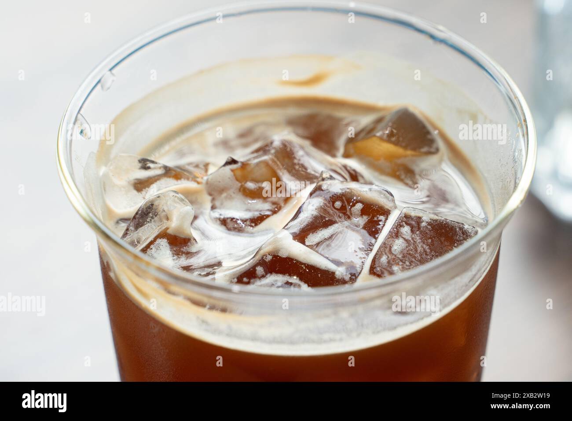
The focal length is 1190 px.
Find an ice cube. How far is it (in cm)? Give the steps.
Location: (325, 236)
Endpoints: (238, 282), (389, 192)
Size in the image = √((389 − 238)² + (282 − 192)²) = 176 px
True size ≈ 3.4 cm
Depth = focal length × true size ÷ size in the image = 1190 × 3.4 ÷ 176 = 23.0 cm
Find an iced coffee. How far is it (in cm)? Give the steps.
Location: (295, 234)
Endpoints: (104, 255), (484, 223)
Size in the image = √((484 − 104)² + (255 − 223)²) = 381 px
True size ≈ 7.8 cm
Depth = focal length × true size ÷ size in the image = 1190 × 7.8 ÷ 381 = 24.4 cm
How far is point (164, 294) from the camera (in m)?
0.215
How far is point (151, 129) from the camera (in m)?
0.275
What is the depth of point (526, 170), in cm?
22.5
